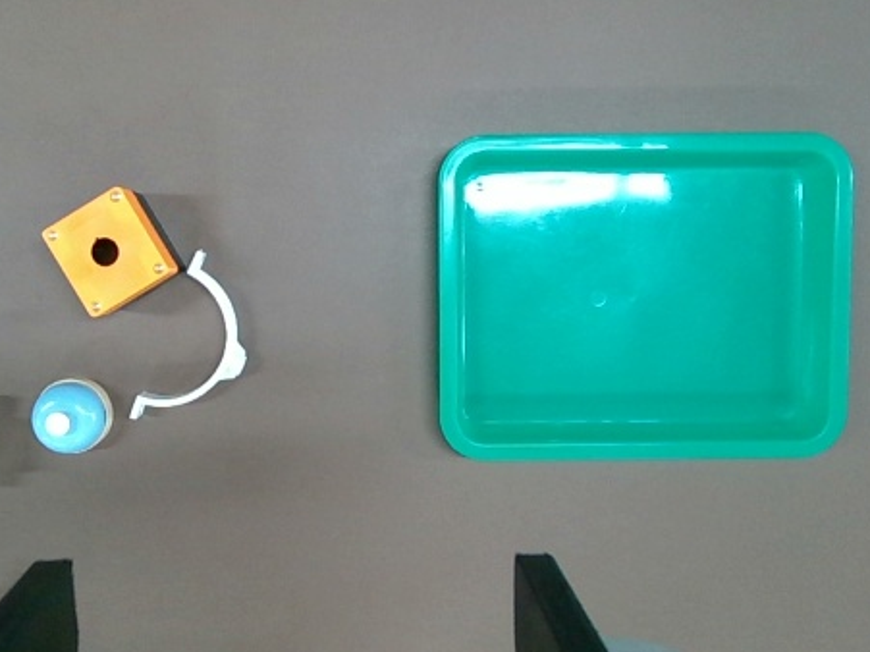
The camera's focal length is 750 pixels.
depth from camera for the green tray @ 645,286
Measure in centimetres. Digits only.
62.9
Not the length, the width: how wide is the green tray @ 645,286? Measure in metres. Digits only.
0.331
